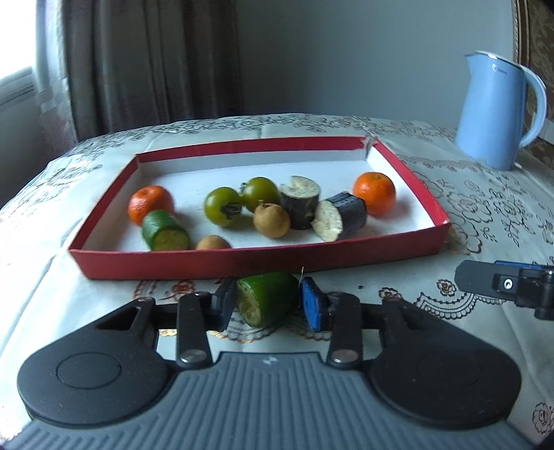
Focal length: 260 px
camera distance: the spot at pixel (252, 207) less than the spot at pixel (328, 35)? (Y/N)
Y
Can you tell how far the spot at pixel (385, 134) is from the camera? Report lengths in centimeters. Leave out the unit.
45.7
the camera and the spot at pixel (277, 23) less than 66 centimeters apart? (Y/N)
N
